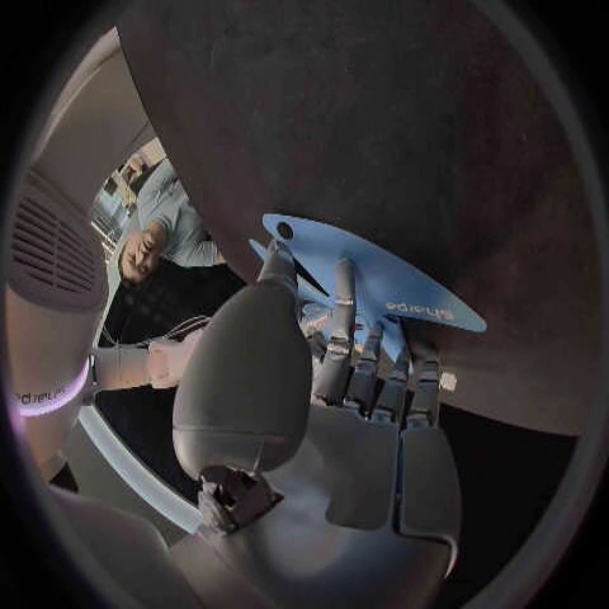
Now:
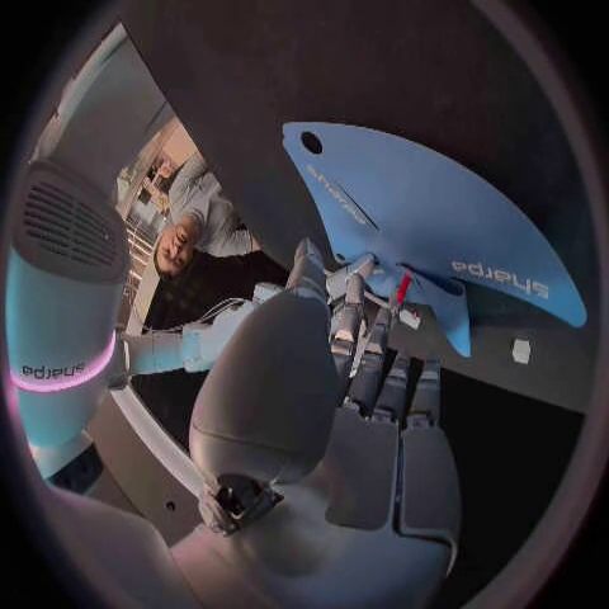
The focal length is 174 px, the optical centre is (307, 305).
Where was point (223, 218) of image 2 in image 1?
[191, 229]
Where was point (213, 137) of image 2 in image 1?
[195, 177]
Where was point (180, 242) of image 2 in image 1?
[146, 249]
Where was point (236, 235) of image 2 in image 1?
[203, 246]
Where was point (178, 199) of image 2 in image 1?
[147, 203]
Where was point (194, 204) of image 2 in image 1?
[163, 211]
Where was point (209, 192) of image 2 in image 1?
[179, 200]
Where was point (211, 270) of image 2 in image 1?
[174, 276]
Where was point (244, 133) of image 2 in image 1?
[225, 188]
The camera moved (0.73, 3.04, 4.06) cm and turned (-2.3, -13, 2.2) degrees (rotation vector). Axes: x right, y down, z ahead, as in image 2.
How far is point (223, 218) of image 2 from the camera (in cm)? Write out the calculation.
Same point in image 1: (191, 229)
Lens distortion: too large to triangulate
Estimated depth ≈ 69.5 cm
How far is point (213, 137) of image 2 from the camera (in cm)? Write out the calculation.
Same point in image 1: (195, 177)
Lens distortion: too large to triangulate
Estimated depth ≈ 15.8 cm
